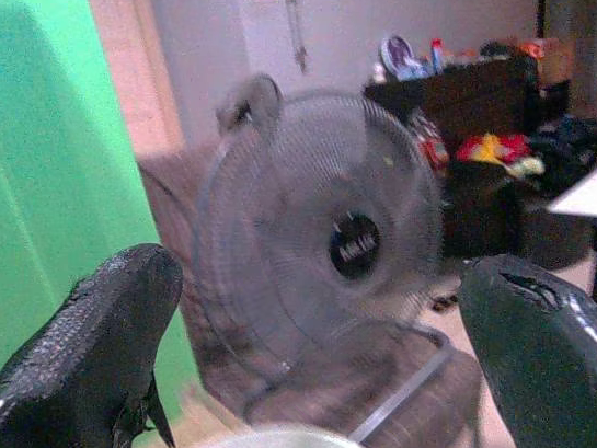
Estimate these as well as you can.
**Question:** From where this photo was taken, how far away is the point at 82,325?
(1) 3.1 centimetres
(2) 6.3 centimetres
(3) 1.6 centimetres
**Answer:** 2

**Question:** From the camera's point of view, is the point at 289,175 or the point at 514,289 farther away?
(1) the point at 289,175
(2) the point at 514,289
**Answer:** 1

**Question:** How far apart are the point at 514,289 and the point at 405,194 in real space, point to point?
(1) 135.6 centimetres
(2) 57.5 centimetres
(3) 37.4 centimetres
(4) 88.3 centimetres
**Answer:** 2

**Question:** Does the point at 381,136 fall at a range of less than 100 centimetres from the camera?
(1) Yes
(2) No
**Answer:** 1

**Question:** distance camera the point at 351,380
(1) 44.2 centimetres
(2) 15.1 centimetres
(3) 75.5 centimetres
(4) 25.9 centimetres
**Answer:** 3

